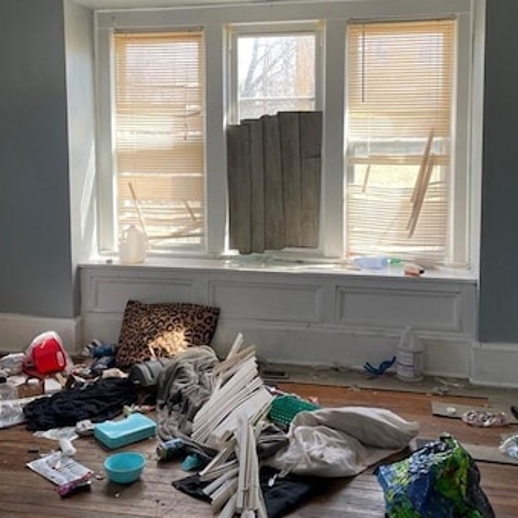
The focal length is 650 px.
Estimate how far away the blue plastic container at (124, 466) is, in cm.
266.7
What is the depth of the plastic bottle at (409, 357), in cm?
364.6
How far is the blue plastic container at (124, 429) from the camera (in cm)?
301.4
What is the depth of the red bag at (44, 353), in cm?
381.1
